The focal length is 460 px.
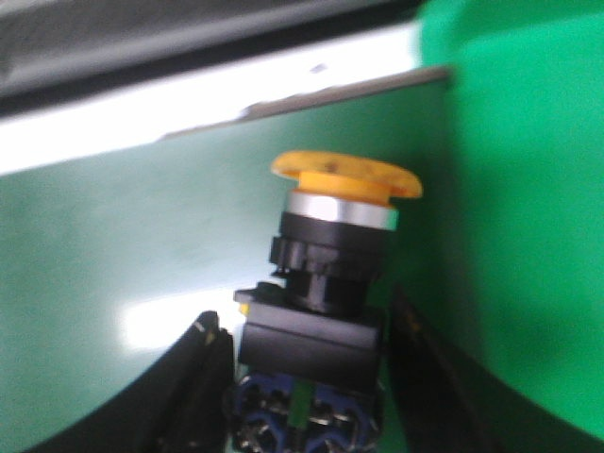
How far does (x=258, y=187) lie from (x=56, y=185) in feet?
0.259

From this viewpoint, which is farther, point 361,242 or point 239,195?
point 239,195

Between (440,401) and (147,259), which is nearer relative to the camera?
(440,401)

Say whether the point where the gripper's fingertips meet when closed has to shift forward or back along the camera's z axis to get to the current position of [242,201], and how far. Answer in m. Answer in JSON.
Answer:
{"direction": "forward", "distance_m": 0.057}

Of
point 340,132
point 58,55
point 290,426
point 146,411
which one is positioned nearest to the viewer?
point 146,411

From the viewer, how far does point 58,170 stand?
0.595 ft

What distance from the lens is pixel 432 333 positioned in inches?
3.82

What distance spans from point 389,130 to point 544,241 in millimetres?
91

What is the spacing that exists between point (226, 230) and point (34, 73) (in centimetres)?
11.9

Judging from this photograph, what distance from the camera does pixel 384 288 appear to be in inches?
6.59

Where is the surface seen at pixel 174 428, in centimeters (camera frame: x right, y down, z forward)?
(-1.8, 3.0, 6.7)

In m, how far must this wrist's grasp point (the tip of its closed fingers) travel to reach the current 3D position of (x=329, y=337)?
0.024

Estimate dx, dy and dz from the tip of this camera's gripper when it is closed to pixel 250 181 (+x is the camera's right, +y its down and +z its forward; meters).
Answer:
(-0.021, -0.045, 0.057)

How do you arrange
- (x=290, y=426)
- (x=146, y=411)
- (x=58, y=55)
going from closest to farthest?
(x=146, y=411) < (x=290, y=426) < (x=58, y=55)

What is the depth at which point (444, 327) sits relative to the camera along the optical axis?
16.6cm

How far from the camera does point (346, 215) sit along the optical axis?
0.098 metres

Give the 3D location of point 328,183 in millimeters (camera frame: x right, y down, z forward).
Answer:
(7, -7, 102)

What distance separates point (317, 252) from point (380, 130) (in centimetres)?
8.6

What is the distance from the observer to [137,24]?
0.190 m

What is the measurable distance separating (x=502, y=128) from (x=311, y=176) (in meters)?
0.139

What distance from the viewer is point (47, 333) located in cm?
17.8

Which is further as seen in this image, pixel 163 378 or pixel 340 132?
pixel 340 132

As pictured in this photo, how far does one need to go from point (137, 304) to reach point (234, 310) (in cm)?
3.7

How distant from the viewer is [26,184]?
183 millimetres

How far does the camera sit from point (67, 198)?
180mm

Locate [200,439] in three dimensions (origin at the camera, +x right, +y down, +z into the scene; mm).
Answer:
(-14, 31, 64)

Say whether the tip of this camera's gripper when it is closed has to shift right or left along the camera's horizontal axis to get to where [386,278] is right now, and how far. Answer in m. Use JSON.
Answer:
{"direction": "right", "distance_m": 0.029}
